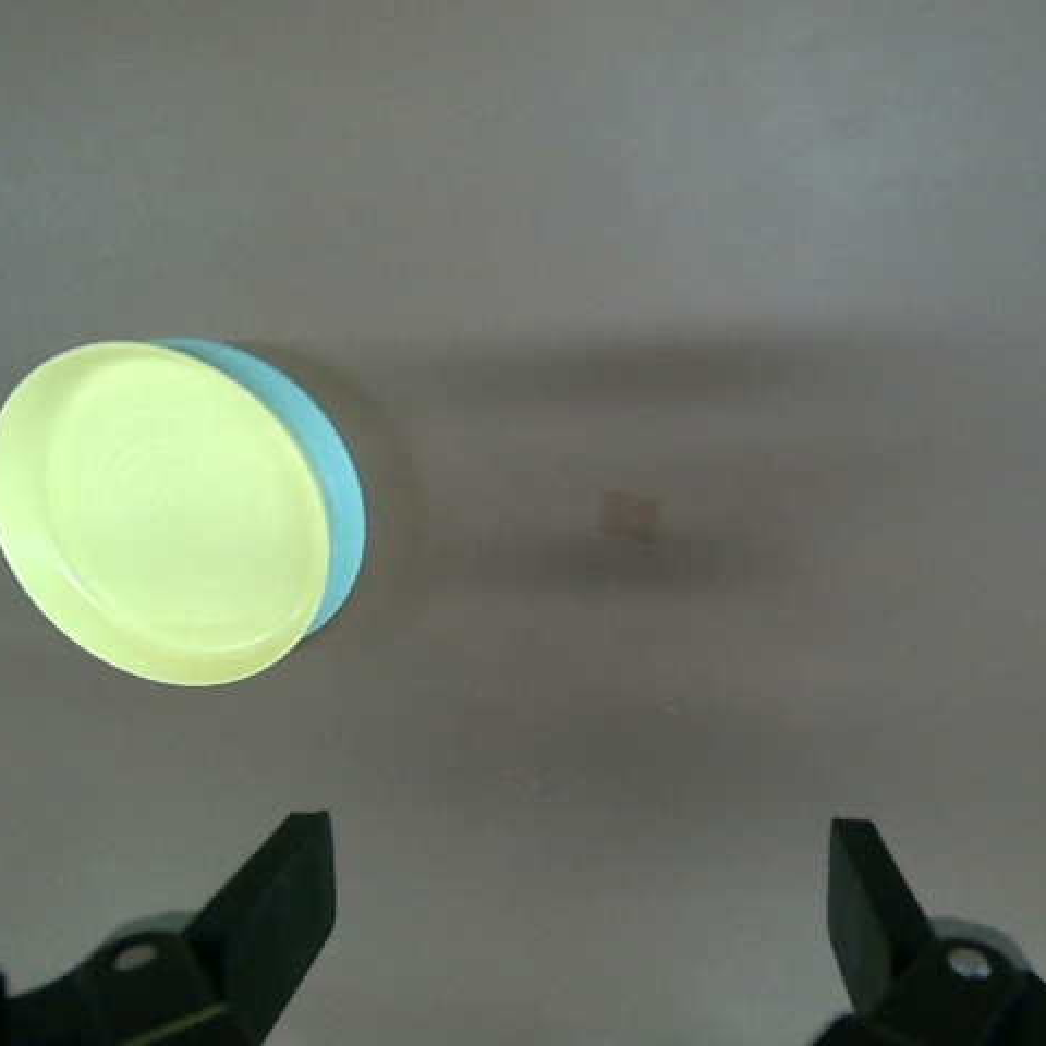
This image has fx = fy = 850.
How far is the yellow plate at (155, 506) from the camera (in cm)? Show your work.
Real span ≈ 18.7 cm
Edges: (25, 380), (291, 646)
Span in the image = √((291 - 25)² + (646 - 380)²) = 376 px
Distance = focal length × real span / span in the image = 850 × 18.7 / 376 = 42.3 cm
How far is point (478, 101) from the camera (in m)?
0.394
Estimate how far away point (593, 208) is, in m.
0.403
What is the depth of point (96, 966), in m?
0.102
